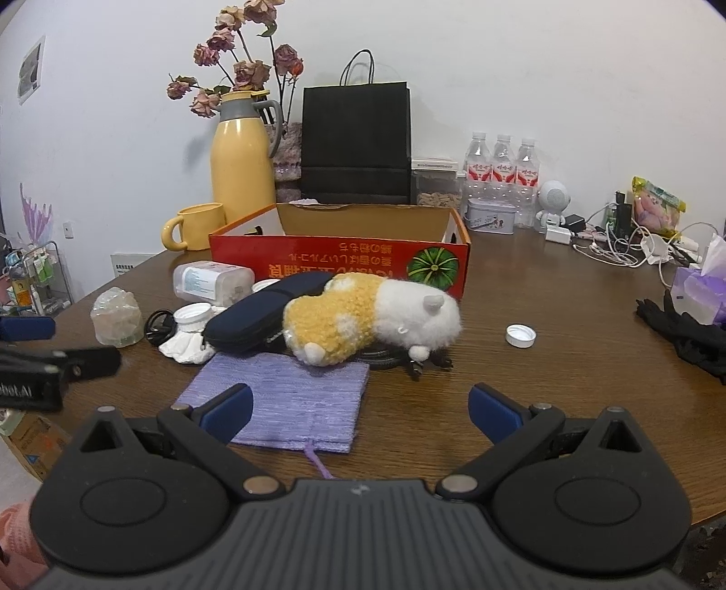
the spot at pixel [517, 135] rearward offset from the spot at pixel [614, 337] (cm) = 38.5
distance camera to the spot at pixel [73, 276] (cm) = 129.6
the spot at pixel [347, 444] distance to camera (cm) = 19.0
